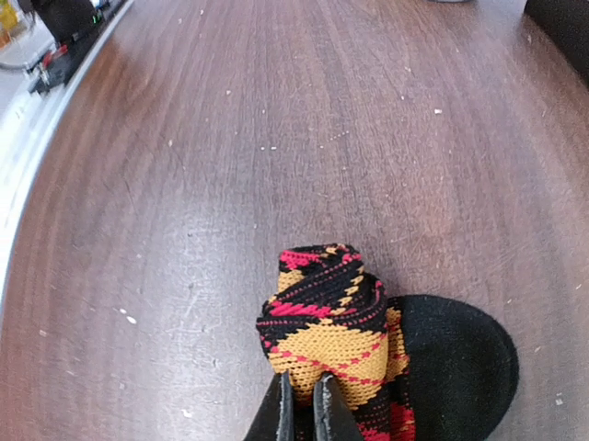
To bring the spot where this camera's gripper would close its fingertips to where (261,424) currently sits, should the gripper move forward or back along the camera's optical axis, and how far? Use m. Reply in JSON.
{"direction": "back", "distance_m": 0.029}

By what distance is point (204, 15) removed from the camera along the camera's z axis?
23.8 cm

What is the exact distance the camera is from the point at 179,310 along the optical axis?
12.8 cm

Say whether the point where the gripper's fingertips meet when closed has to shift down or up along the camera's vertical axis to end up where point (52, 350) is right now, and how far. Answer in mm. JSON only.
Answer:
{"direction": "down", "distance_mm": 19}

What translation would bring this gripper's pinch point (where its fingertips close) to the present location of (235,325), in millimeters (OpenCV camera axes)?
(-28, -10, 31)

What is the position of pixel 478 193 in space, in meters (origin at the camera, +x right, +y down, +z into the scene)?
(0.086, -0.012, 0.133)

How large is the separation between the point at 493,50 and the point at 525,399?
0.224m

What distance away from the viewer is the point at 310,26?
205 millimetres

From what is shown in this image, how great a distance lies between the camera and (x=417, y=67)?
0.568ft

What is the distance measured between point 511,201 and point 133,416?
206 millimetres

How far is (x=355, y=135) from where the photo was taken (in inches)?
6.10

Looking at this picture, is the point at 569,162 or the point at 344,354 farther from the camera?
the point at 569,162

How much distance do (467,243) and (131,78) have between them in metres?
0.258

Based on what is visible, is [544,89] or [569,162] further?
[544,89]

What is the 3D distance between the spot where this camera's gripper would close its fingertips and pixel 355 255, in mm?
46

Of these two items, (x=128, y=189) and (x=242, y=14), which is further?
(x=242, y=14)

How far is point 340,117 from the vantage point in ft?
0.530

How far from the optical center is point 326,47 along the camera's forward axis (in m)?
0.191

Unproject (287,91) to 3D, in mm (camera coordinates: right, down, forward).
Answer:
(-7, -76, 175)

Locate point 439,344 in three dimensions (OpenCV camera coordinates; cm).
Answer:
(5.3, 4.8, 10.3)

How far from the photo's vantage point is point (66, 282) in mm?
141

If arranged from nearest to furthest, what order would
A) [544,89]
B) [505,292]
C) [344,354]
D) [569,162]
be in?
[344,354] → [505,292] → [569,162] → [544,89]

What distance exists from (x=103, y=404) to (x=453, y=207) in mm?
192

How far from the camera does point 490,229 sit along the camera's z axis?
125 millimetres

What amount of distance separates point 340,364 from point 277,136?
119 mm

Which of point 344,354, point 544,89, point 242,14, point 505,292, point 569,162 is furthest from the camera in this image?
point 242,14

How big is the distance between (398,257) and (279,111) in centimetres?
10.2
